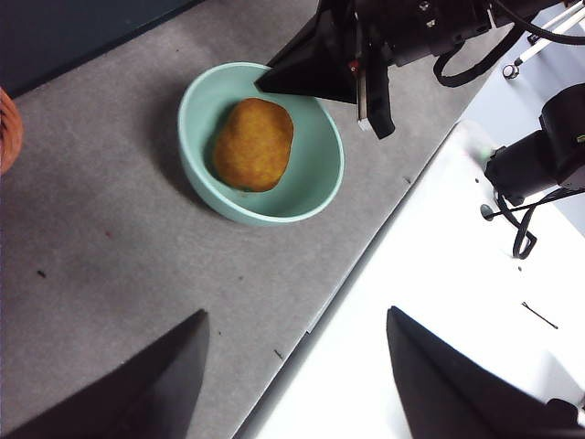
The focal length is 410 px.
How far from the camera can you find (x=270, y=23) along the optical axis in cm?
39.3

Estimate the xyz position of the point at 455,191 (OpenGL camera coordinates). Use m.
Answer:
(0.166, 0.030, -0.441)

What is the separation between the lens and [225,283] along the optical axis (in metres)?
0.293

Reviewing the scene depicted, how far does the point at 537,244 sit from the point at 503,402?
47.4 centimetres

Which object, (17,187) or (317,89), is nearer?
(17,187)

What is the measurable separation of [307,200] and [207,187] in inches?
3.12

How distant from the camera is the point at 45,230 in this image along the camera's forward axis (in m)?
0.250

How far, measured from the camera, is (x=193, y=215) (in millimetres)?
298

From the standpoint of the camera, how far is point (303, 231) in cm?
33.8

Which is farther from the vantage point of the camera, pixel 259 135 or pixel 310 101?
pixel 310 101

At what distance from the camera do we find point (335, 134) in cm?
31.4

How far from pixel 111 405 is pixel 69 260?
205 mm

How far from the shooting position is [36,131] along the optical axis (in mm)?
265

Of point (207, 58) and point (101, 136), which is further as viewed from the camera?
point (207, 58)

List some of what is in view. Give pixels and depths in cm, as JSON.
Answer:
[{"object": "bowl", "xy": [196, 91], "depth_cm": 27.1}, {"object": "golden oval fruit", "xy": [253, 144], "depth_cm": 28.3}]

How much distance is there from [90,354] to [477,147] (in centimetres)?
44.0

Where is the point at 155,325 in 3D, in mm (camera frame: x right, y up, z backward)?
(-91, -66, -263)

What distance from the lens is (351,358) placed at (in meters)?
0.320
